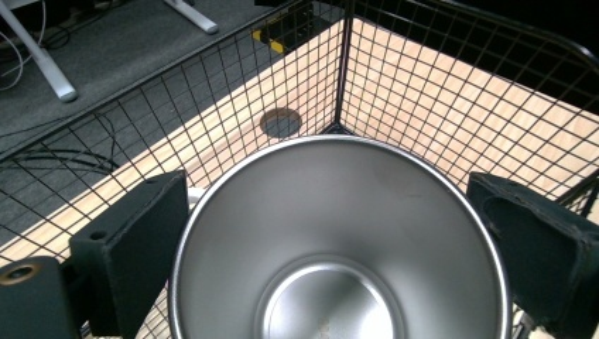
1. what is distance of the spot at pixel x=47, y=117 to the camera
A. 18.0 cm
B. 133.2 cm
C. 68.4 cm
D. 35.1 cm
B.
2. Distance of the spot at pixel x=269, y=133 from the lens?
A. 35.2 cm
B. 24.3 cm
A.
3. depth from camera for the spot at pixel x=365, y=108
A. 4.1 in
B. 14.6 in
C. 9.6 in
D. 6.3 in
B.
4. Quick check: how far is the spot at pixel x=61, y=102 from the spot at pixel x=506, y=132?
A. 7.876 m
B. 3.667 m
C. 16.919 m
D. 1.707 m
D.
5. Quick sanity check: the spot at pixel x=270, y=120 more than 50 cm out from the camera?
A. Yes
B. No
B.
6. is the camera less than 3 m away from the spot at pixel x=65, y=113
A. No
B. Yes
B.
